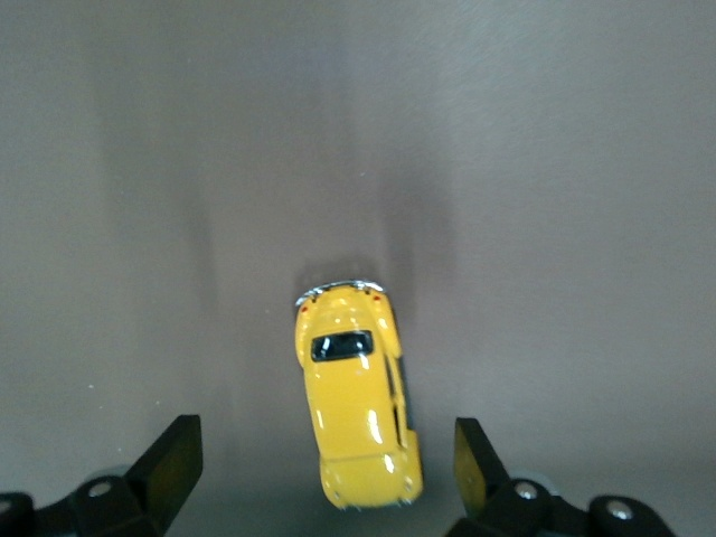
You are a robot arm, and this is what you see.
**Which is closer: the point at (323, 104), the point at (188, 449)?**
the point at (188, 449)

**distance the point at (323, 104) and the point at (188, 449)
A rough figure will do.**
about 153 mm

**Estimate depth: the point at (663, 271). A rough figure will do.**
about 201 mm

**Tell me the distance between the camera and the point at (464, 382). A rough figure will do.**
about 214 mm

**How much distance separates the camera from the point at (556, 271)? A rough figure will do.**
about 204 mm

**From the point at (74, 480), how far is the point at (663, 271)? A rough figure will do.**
about 321 mm

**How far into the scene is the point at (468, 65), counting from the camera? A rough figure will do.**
about 194 mm

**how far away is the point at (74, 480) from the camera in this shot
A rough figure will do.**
about 233 mm

